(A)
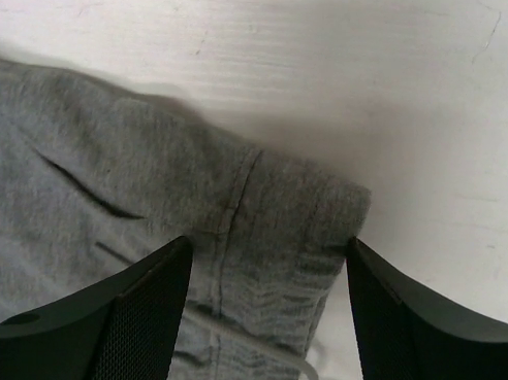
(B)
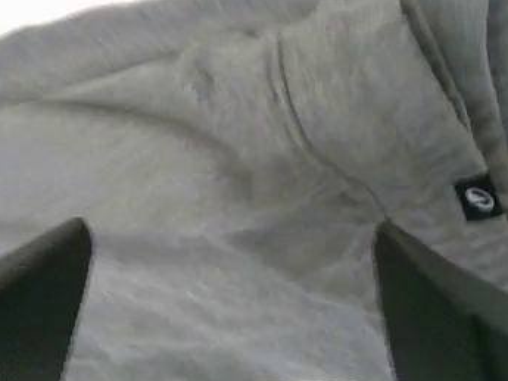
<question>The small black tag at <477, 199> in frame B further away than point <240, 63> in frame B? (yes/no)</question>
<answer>no</answer>
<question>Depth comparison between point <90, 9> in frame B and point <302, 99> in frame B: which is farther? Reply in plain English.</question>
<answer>Given point <90, 9> in frame B and point <302, 99> in frame B, the farther one from the lens is point <90, 9> in frame B.</answer>
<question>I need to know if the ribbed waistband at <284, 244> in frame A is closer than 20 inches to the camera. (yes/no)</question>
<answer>yes</answer>
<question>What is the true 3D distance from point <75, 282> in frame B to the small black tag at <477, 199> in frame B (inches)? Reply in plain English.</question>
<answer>In the real scene, point <75, 282> in frame B and the small black tag at <477, 199> in frame B are separated by 5.6 inches, point to point.</answer>
